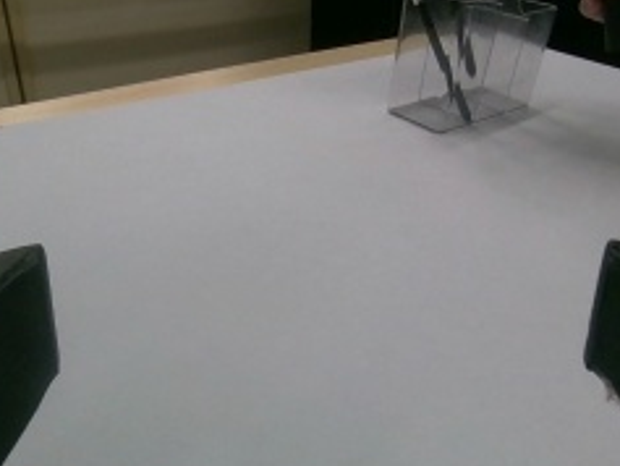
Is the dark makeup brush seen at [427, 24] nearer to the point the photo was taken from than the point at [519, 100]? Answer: Yes
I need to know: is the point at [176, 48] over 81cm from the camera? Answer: Yes
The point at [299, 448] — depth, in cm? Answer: 20cm
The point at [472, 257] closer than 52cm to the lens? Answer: Yes
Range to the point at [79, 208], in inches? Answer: 13in
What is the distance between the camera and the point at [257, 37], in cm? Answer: 179cm
